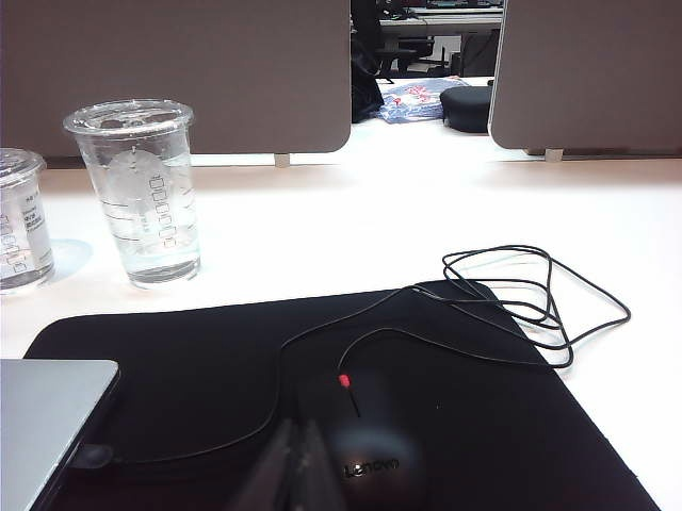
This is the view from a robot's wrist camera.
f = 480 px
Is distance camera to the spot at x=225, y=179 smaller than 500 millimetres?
No.
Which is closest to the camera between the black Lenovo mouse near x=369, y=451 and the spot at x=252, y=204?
It looks like the black Lenovo mouse near x=369, y=451 is nearer.
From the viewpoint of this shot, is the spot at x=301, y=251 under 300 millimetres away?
No.
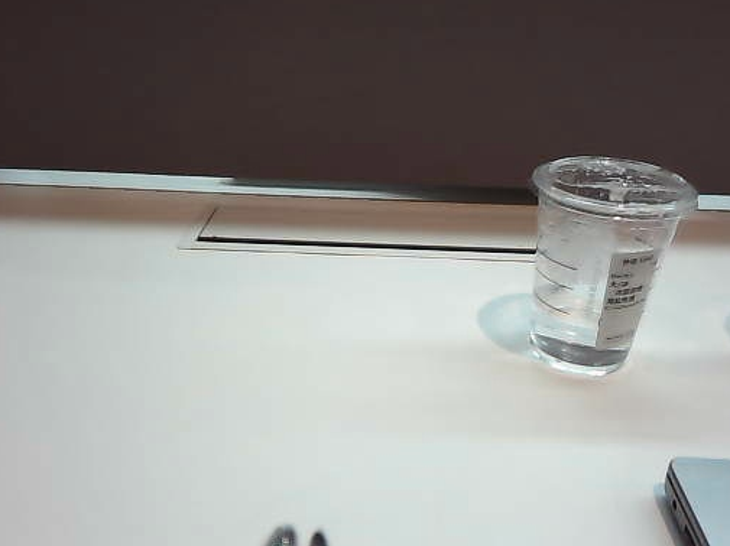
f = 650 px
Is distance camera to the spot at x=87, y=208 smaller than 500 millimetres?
No.
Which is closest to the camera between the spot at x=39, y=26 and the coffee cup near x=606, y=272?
It looks like the coffee cup near x=606, y=272 is nearer.
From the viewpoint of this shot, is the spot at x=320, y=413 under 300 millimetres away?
No.
